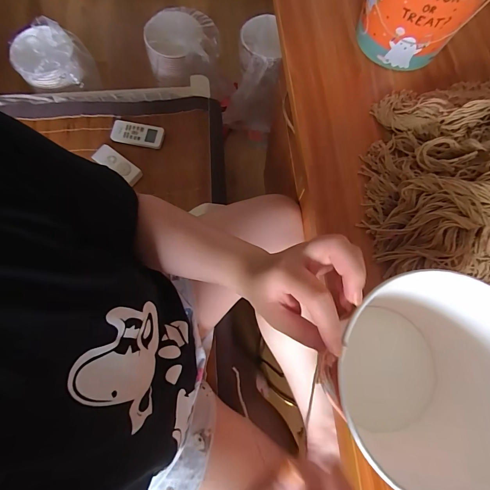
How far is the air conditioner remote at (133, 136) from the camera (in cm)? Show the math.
Edges: (111, 130), (163, 139)
Actual span ≈ 13.0 cm
Apparent span = √((163 − 111)² + (139 − 130)²) = 53 px
Focal length ≈ 310 px
Depth = focal length × actual span ÷ apparent span = 310 × 13.0 ÷ 53 = 76.0 cm
